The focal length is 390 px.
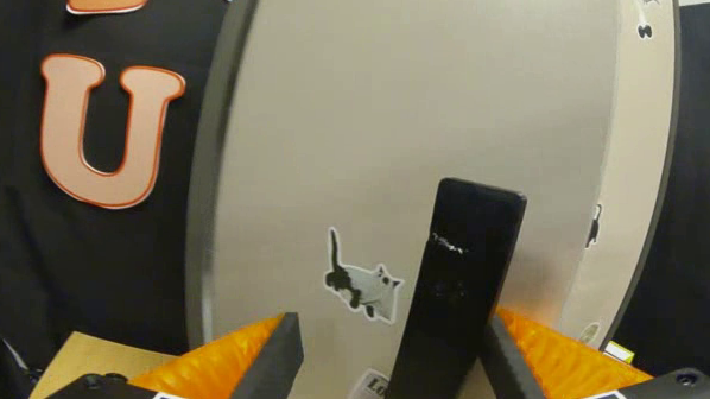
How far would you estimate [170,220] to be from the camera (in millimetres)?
677

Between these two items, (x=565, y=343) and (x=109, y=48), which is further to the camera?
(x=109, y=48)

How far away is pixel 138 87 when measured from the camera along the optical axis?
0.576 meters

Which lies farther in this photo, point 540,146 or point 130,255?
point 130,255

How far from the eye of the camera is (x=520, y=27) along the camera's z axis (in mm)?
134

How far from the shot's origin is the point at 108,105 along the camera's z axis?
57.1 cm

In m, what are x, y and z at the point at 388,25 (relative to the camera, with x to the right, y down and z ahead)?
(0.016, -0.101, 0.176)

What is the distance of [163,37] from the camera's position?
1.874 ft

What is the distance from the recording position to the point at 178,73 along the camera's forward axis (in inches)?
23.60

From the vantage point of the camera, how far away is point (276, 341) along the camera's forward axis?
0.433 feet

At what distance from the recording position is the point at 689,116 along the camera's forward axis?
794 millimetres

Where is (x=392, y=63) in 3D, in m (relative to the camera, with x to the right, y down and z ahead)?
(0.018, -0.076, 0.176)

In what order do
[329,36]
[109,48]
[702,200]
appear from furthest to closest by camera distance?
[702,200], [109,48], [329,36]

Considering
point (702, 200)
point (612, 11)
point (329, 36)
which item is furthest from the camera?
point (702, 200)

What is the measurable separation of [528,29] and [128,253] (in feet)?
2.623

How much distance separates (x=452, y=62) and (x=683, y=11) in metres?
1.342

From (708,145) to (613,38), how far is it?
1217 millimetres

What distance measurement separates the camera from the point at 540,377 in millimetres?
94

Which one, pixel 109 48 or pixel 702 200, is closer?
pixel 109 48

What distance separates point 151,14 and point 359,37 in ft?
1.943

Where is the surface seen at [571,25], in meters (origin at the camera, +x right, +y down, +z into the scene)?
(0.088, -0.077, 0.120)

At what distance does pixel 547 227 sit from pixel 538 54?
8.0 centimetres

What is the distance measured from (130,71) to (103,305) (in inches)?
22.67
